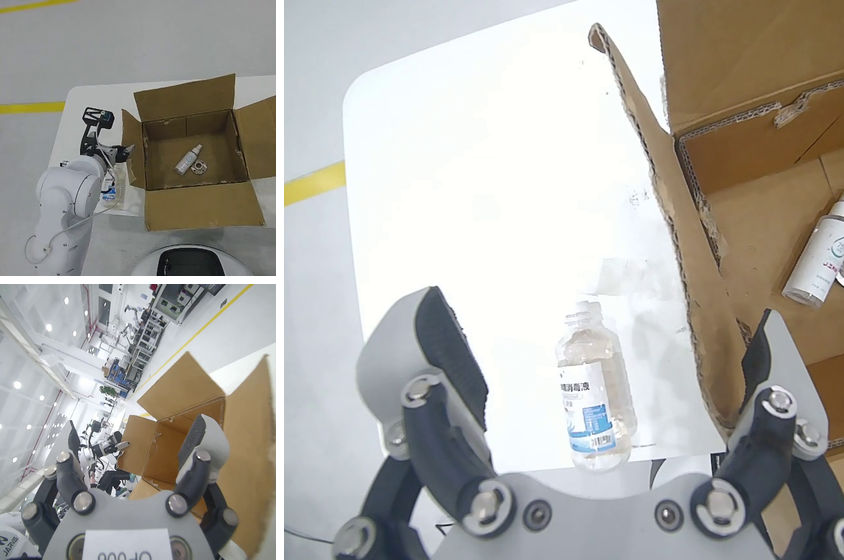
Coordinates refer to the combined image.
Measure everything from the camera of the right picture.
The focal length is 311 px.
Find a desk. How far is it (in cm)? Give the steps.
Pixel: (463, 177)
Edges: (486, 30), (554, 467)
Apparent size = sqrt((554 - 486)^2 + (467 - 30)^2) = 442 px
Physical size ≈ 58.6 cm
Distance from the camera = focal length * physical size / apparent size = 311 * 58.6 / 442 = 41.2 cm
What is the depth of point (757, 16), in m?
0.15
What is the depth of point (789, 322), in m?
0.35
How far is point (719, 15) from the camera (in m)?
0.15
